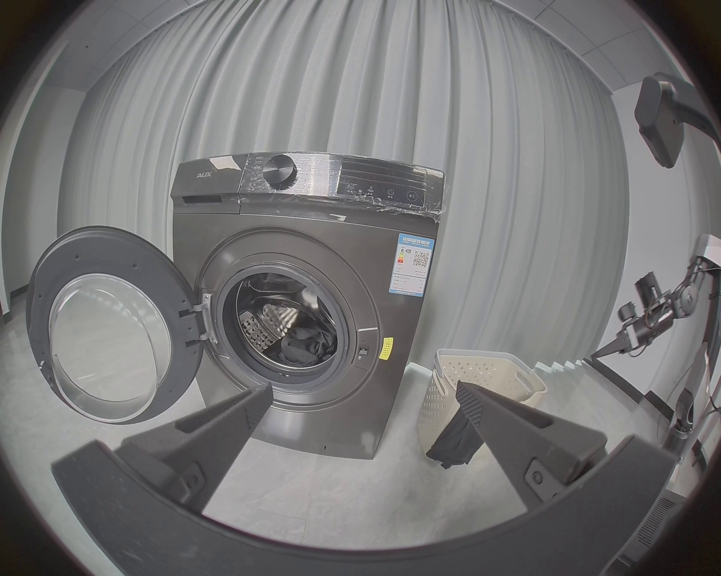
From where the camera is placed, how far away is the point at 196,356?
0.372 meters

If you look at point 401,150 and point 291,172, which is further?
point 401,150

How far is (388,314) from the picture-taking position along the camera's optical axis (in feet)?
1.230

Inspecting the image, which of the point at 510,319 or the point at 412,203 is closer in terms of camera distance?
the point at 412,203

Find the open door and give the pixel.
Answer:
(113, 322)

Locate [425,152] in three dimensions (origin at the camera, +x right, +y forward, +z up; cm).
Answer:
(30.3, 77.0, 62.9)

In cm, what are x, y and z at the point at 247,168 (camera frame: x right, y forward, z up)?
(-21.7, 30.6, 22.8)

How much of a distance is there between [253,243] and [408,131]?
850 millimetres

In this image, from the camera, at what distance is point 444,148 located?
2.382ft

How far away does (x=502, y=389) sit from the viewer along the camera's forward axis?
650 mm

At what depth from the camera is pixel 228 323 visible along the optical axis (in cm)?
43.1

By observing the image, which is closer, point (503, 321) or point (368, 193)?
point (368, 193)

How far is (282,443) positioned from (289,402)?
0.237 meters

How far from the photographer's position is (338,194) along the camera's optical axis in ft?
1.011

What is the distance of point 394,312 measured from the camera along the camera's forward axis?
0.374m

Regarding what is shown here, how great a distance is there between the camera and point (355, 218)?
0.325 m

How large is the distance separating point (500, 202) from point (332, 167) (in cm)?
90.5

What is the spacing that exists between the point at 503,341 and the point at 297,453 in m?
1.200
